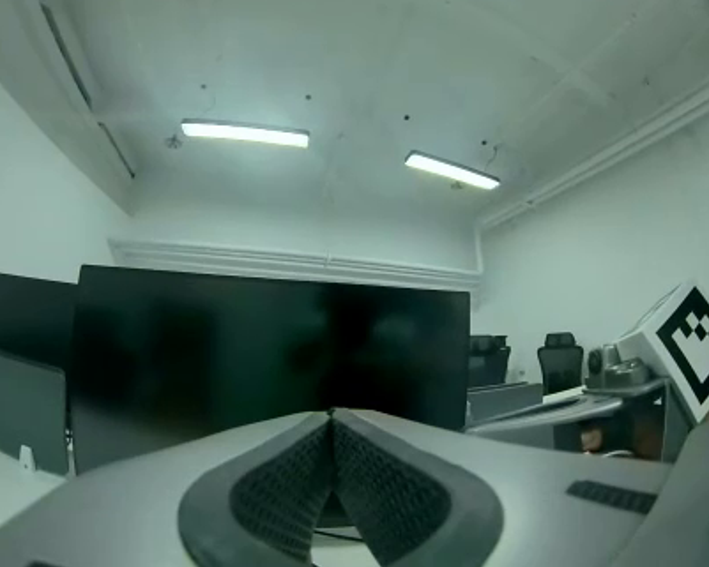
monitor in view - Y
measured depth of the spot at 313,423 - 10 cm
